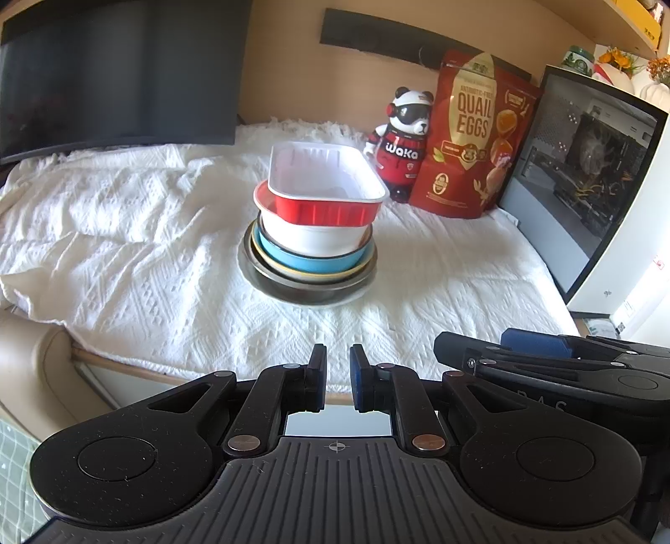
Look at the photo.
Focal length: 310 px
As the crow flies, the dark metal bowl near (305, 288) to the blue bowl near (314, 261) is 3.2 cm.
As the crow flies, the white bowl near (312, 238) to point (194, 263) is 20.4 cm.
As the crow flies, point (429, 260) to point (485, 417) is 48.5 cm.
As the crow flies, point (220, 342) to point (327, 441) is 31.2 cm.
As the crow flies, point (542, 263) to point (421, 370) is 37.3 cm.
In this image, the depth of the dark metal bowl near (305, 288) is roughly 34.7 cm.
